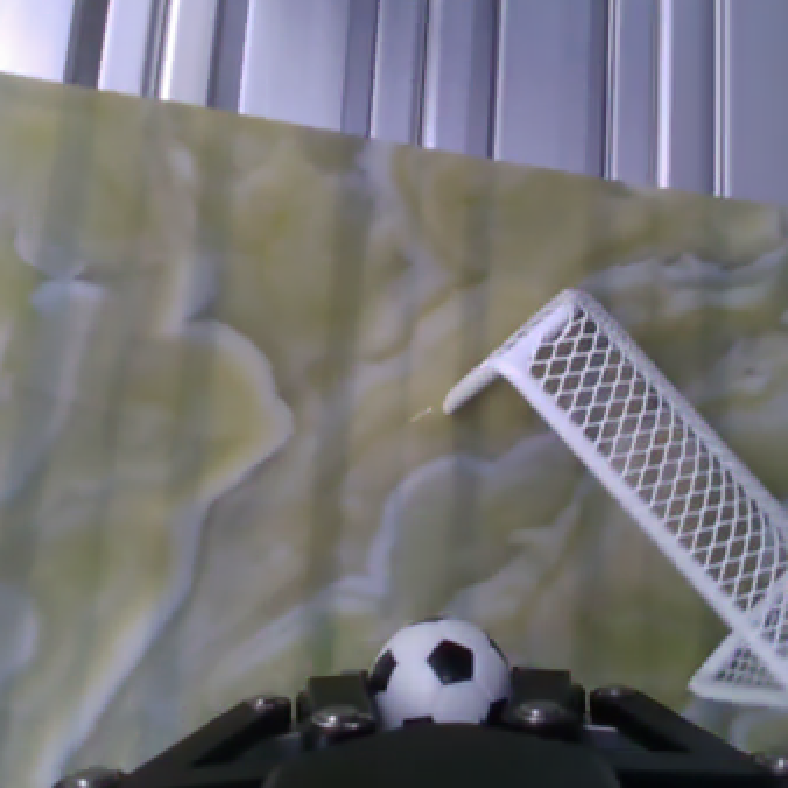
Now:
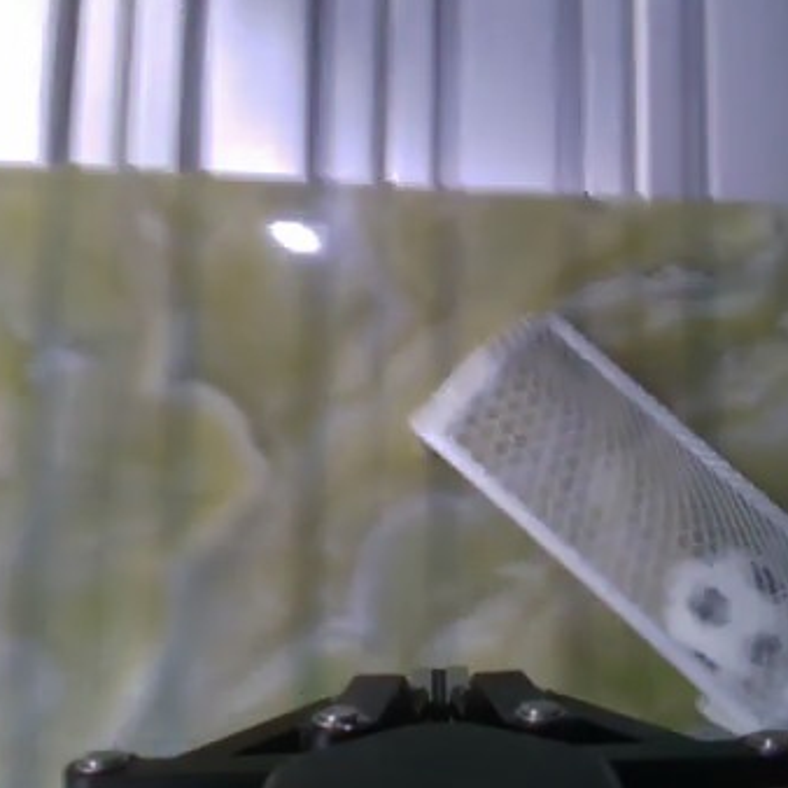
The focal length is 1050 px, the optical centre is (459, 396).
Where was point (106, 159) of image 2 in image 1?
[133, 90]
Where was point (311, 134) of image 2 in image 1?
[346, 95]
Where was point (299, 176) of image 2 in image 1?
[337, 130]
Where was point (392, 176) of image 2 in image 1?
[429, 144]
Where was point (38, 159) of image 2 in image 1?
[59, 80]
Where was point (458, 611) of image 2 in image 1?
[478, 577]
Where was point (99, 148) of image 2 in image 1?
[125, 79]
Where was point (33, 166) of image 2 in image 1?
[54, 83]
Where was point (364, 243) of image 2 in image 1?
[401, 202]
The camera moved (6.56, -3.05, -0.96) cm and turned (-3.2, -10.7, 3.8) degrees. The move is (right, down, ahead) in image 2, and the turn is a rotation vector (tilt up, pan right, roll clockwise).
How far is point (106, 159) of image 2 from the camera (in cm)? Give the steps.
Same point in image 1: (133, 90)
Lens distortion: small
Corrected for the turn = (133, 90) rotated by (3.2, 10.7, -3.8) degrees = (314, 55)
Parallax in x = 314 - 106 = 208 px
Pixels from centre = 314 - 459 = -145 px
Depth = (focal length * move right - pixels from centre * move ahead) / parallax = (1050 * 6.56 - (-145) * (-0.96)) / 208 = (6888 - 139.2) / 208 = 6748.8 / 208 = 32.4 cm
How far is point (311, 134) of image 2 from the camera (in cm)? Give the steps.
Same point in image 1: (346, 95)
Lens distortion: small
Corrected for the turn = (346, 95) rotated by (3.2, 10.7, -3.8) degrees = (520, 34)
Parallax in x = 520 - 311 = 209 px
Pixels from centre = 520 - 459 = 61 px
Depth = (focal length * move right - pixels from centre * move ahead) / parallax = (1050 * 6.56 - 61 * (-0.96)) / 209 = (6888 - (-58.56)) / 209 = 6946.56 / 209 = 33.2 cm
